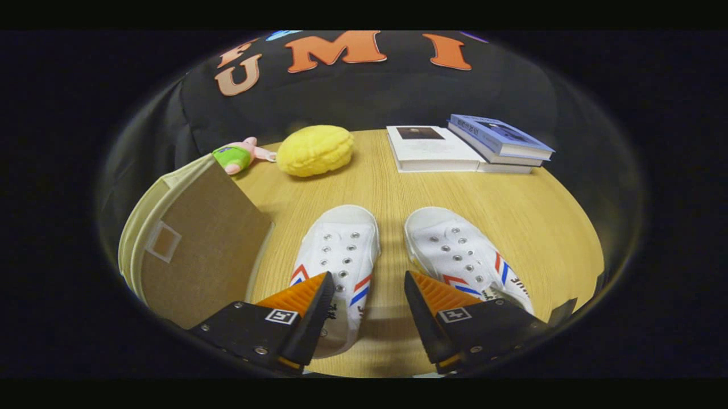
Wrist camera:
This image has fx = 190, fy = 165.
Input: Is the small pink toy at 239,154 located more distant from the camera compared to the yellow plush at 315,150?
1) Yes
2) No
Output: 1
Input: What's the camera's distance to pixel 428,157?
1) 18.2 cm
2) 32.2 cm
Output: 2
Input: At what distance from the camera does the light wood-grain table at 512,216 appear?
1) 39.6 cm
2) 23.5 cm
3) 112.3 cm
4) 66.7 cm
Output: 2
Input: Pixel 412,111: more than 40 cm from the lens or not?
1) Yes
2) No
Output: 1
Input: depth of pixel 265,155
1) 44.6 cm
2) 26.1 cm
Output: 1
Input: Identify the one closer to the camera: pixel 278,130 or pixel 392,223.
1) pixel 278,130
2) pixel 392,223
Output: 2
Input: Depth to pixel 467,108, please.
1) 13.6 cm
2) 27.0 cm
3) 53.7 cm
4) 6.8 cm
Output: 3
